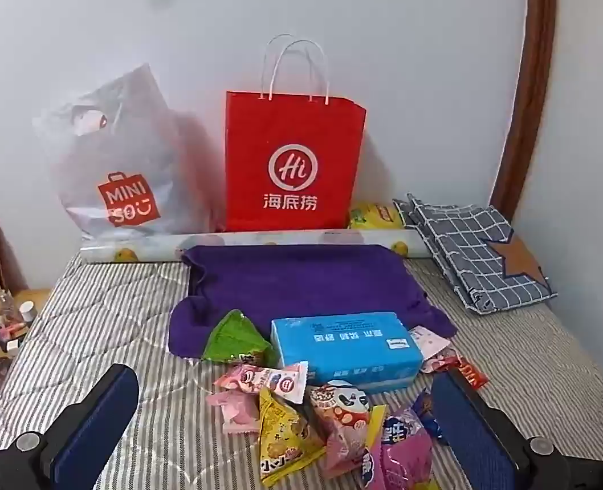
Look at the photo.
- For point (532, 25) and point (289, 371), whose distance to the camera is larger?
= point (532, 25)
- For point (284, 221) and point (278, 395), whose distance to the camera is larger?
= point (284, 221)
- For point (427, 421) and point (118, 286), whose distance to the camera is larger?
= point (118, 286)
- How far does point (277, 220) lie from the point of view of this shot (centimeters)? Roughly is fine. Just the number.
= 65
